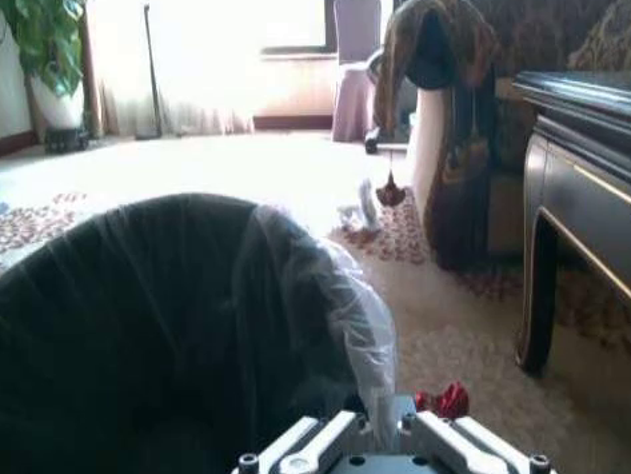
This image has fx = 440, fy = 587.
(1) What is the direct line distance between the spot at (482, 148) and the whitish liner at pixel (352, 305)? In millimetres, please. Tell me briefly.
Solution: Around 1189 millimetres, point to point.
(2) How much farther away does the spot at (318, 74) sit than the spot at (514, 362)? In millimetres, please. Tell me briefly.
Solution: Just about 2829 millimetres.
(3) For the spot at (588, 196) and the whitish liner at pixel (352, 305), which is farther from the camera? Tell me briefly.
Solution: Looks like the spot at (588, 196).
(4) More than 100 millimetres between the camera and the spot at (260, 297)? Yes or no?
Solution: Yes
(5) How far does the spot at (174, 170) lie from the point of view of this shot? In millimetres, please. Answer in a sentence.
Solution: The depth is 2813 millimetres.
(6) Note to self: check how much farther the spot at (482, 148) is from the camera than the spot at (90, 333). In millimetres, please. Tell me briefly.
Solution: Close to 1043 millimetres.
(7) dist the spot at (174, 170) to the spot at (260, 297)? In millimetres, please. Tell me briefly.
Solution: Roughly 2729 millimetres.
